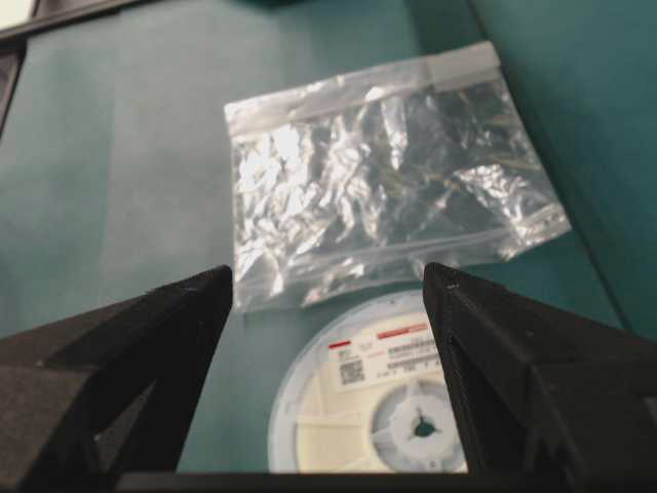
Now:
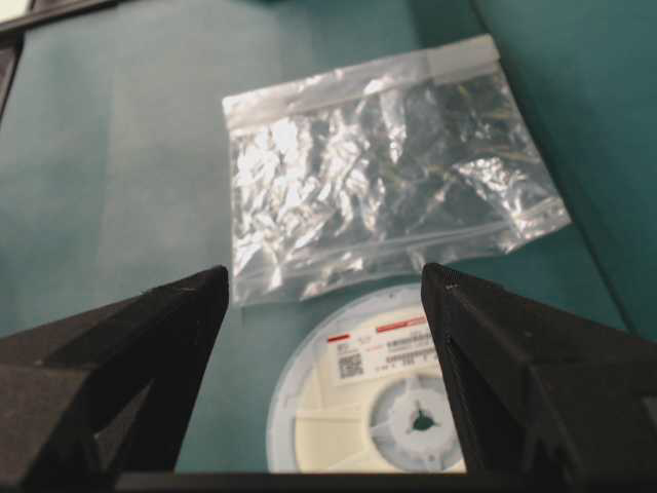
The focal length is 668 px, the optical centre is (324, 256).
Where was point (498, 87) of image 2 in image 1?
[498, 94]
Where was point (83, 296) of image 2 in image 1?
[85, 302]
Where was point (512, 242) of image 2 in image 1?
[513, 249]
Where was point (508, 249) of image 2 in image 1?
[509, 255]
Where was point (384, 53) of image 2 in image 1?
[385, 61]
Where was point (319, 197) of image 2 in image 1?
[321, 204]
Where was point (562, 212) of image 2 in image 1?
[562, 219]
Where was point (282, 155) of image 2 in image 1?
[284, 162]
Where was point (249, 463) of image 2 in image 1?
[250, 468]
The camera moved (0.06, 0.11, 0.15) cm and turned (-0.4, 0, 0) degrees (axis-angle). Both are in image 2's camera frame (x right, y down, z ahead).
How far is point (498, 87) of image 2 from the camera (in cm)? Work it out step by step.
In image 1: (498, 94)
Lens distortion: small
Without the rotation = (498, 94) rotated by (0.4, 0, 0) degrees = (498, 89)
Shift in y = 89 - 87 = 2 px, too small to triangulate
Estimated depth ≈ 50.6 cm
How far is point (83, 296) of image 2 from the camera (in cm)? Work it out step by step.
In image 1: (85, 302)
Lens distortion: small
Without the rotation = (85, 302) rotated by (0.4, 0, 0) degrees = (85, 297)
Shift in x = 85 - 83 = 2 px, too small to triangulate
Estimated depth ≈ 48.3 cm
